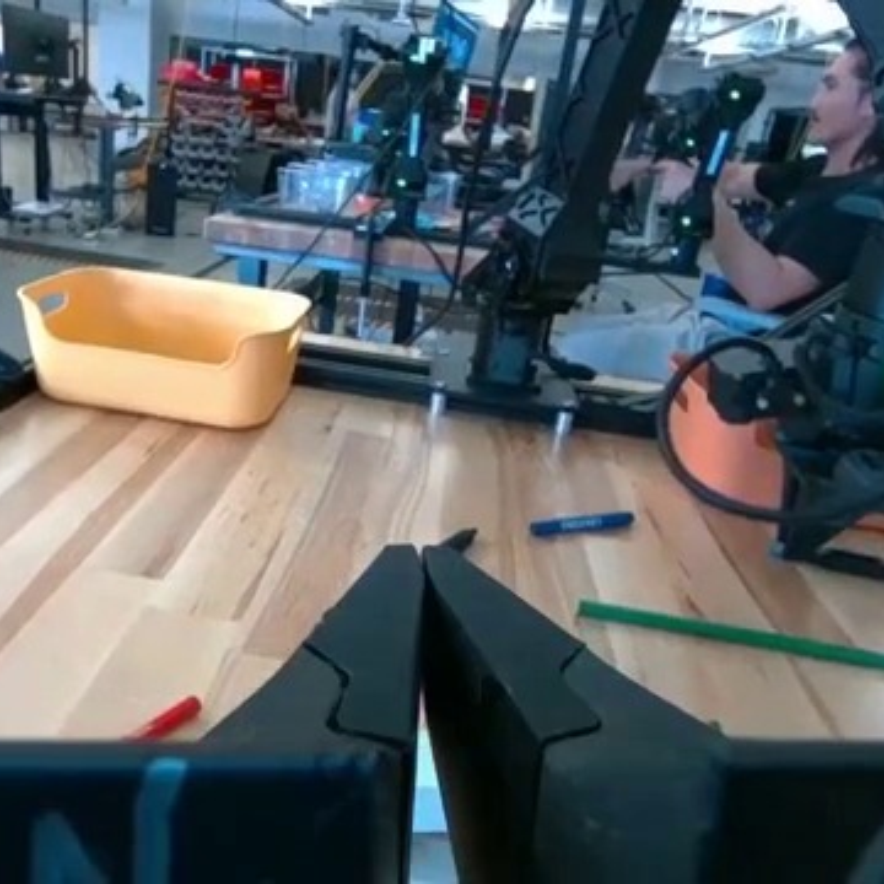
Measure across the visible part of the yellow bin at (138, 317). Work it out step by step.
Actual size ≈ 19.5 cm
Edges: (25, 324), (292, 365)
Size in pixels = √((292 - 25)² + (365 - 324)²) = 270 px
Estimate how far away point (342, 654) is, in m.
0.073
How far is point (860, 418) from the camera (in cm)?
42.0
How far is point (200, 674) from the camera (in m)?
0.332
